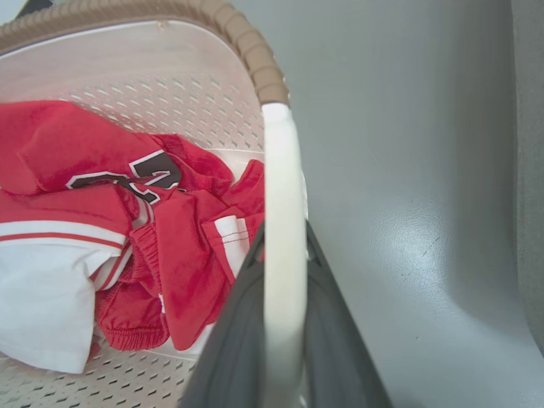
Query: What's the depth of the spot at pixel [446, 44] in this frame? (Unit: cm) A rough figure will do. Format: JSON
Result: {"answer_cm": 39}
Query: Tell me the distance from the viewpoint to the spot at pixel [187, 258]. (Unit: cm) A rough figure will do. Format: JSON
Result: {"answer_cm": 19}
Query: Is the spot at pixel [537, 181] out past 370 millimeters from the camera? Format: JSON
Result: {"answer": false}
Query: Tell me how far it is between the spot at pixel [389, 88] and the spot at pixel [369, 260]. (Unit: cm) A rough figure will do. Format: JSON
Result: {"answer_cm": 25}
